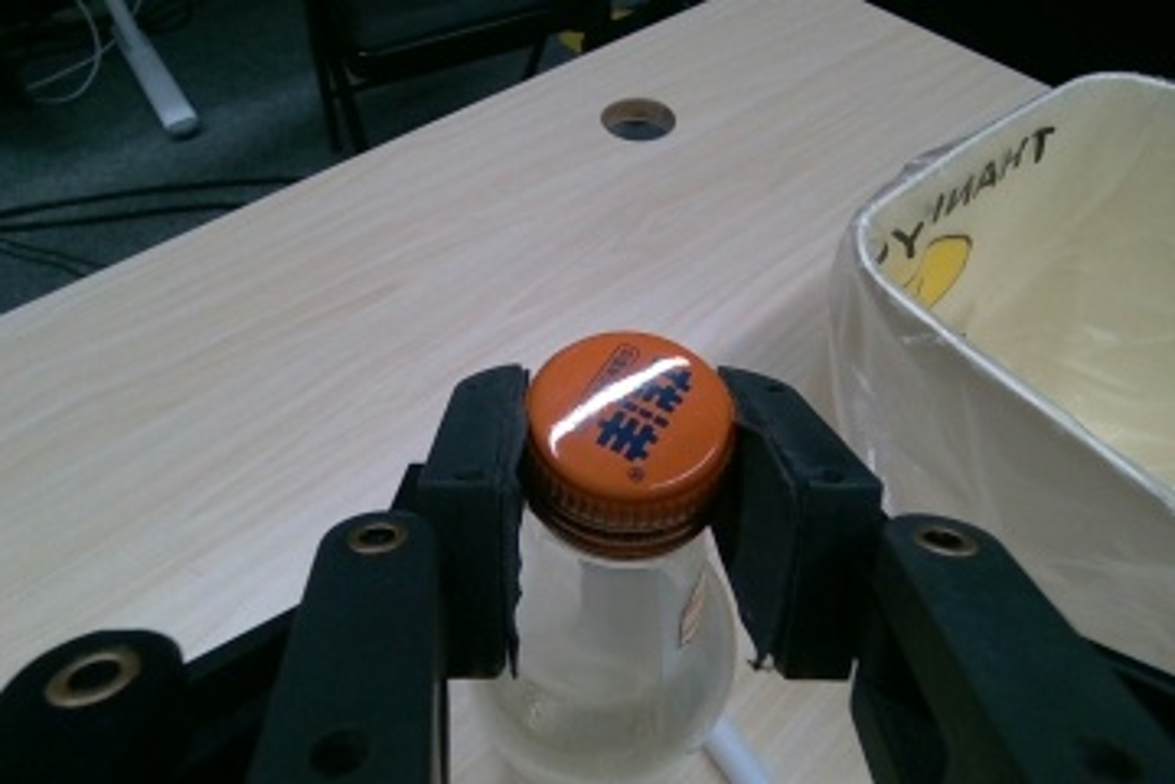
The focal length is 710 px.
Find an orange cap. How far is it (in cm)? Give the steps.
Pixel: (631, 406)
Edge pixels: (629, 334), (629, 556)
Size in the image = 556 - 334 = 222 px
Physical size ≈ 3.1 cm
Depth = focal length * physical size / size in the image = 710 * 3.1 / 222 = 9.9 cm
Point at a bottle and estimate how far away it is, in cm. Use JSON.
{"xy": [605, 710], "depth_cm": 13.3}
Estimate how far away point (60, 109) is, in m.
1.586
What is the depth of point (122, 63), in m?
1.697
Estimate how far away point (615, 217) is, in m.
0.416
